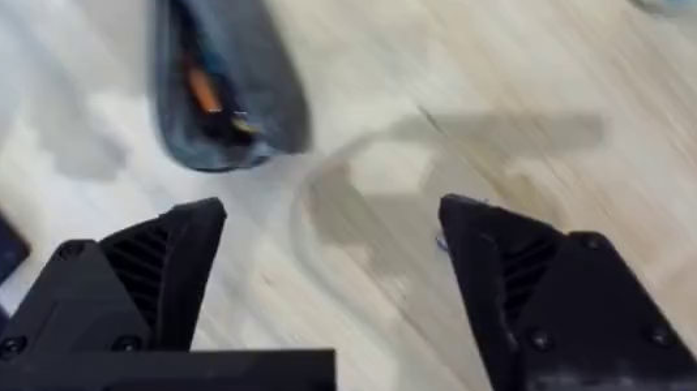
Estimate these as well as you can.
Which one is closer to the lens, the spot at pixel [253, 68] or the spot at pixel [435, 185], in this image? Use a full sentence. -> Weighing the spot at pixel [253, 68] against the spot at pixel [435, 185] for camera distance, the nearer is the spot at pixel [253, 68].
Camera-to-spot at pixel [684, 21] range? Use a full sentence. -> Along the camera's viewing axis, the spot at pixel [684, 21] is 0.383 m out.
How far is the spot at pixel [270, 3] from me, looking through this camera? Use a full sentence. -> In this image, the depth of the spot at pixel [270, 3] is roughly 0.415 m.
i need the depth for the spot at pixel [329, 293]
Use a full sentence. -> The spot at pixel [329, 293] lies at roughly 0.448 m from the camera.
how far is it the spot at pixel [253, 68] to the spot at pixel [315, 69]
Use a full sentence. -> In the real scene, the spot at pixel [253, 68] and the spot at pixel [315, 69] are separated by 0.070 m, point to point.
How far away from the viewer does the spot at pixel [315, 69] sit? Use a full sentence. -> The depth of the spot at pixel [315, 69] is 0.419 m.
